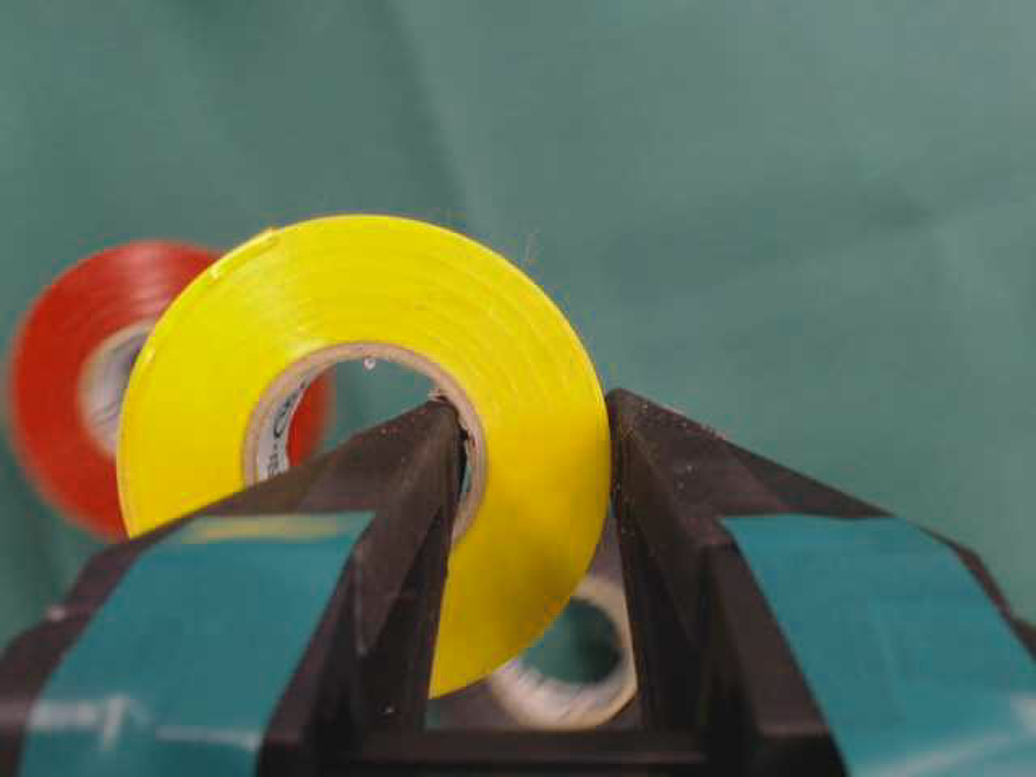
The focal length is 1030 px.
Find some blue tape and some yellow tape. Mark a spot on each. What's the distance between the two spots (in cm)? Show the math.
Blue tape: at (918, 672), depth ≈ 7.3 cm
Yellow tape: at (318, 292), depth ≈ 14.0 cm
Difference across the image ≈ 6.3 cm
Depth difference = 14.0 - 7.3 = 6.7 cm
Distance = √(difference across the image² + depth difference²) = √(6.3² + 6.7²) = 9.2 cm
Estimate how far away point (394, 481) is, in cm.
11.6
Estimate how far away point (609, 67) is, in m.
0.256
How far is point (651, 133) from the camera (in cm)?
25.6
